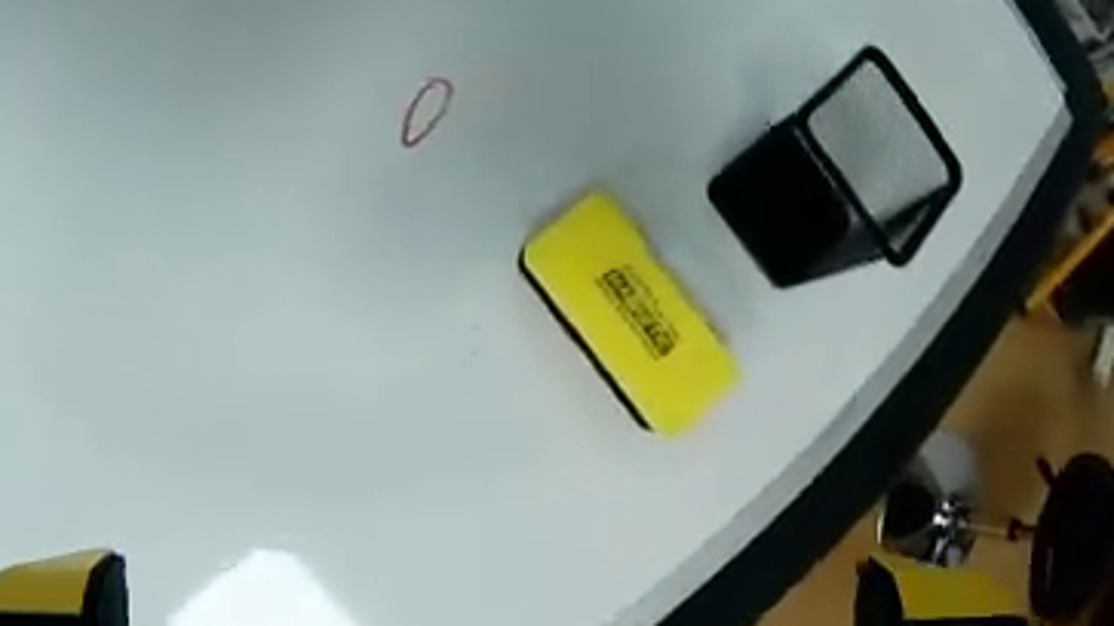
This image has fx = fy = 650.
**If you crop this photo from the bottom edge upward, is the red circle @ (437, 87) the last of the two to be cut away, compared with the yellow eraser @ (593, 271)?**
yes

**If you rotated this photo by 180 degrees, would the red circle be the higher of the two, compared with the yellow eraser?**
no

